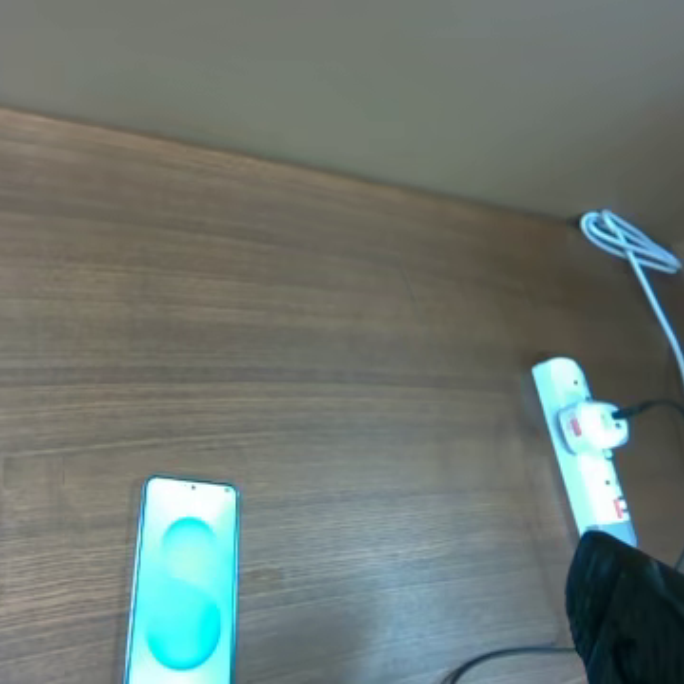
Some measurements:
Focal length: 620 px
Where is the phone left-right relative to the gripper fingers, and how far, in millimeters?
Roughly 61mm left.
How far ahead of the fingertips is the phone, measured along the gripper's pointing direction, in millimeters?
Estimated 238mm.
